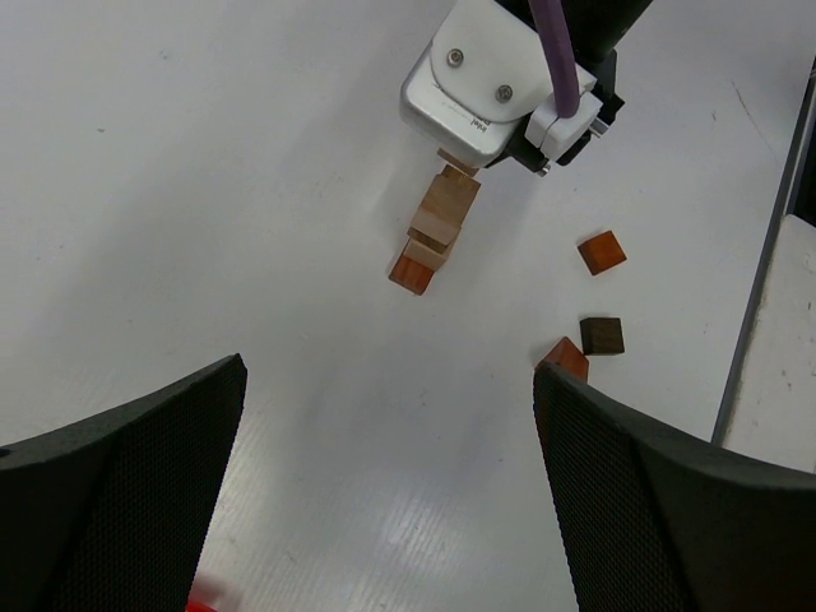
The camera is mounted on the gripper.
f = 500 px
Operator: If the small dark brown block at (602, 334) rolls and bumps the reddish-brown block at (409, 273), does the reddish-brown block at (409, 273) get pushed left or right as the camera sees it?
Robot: left
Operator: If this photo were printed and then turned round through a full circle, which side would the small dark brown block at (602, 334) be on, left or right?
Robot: right
